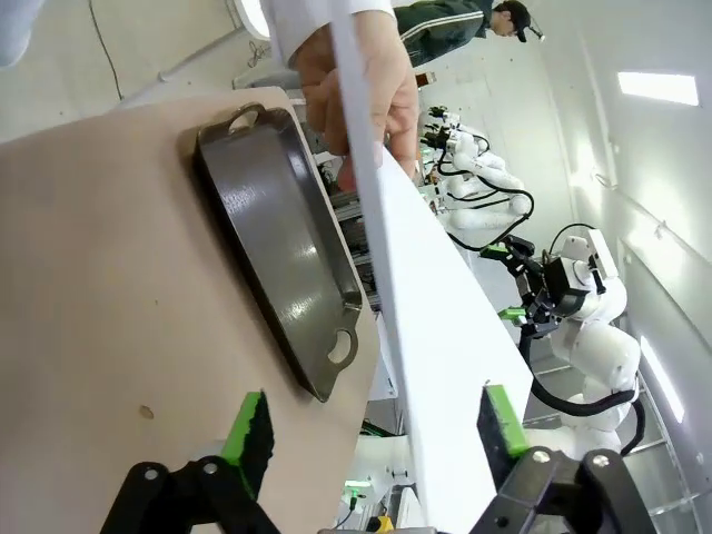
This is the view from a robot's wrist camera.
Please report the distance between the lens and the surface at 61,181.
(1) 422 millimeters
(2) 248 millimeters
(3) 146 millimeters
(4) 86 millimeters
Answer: 2
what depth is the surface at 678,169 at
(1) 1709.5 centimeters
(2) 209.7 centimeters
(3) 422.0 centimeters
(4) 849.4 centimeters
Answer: 2
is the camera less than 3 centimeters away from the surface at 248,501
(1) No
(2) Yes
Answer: 1
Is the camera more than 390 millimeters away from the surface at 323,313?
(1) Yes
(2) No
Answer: 1
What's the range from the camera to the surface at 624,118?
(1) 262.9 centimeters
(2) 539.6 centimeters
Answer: 1
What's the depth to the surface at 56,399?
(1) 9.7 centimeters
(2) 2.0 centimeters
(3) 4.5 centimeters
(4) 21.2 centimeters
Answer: 4
